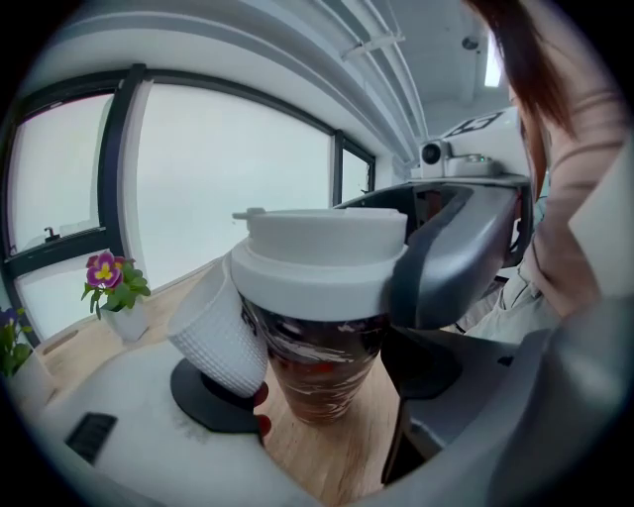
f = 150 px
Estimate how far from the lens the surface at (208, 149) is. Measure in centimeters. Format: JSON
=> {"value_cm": 63.1}
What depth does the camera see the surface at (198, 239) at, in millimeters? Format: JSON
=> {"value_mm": 721}
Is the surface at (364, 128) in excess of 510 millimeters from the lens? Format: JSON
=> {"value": true}
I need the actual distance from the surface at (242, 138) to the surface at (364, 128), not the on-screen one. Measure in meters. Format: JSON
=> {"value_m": 1.128}
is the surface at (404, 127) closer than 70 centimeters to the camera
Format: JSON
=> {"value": false}
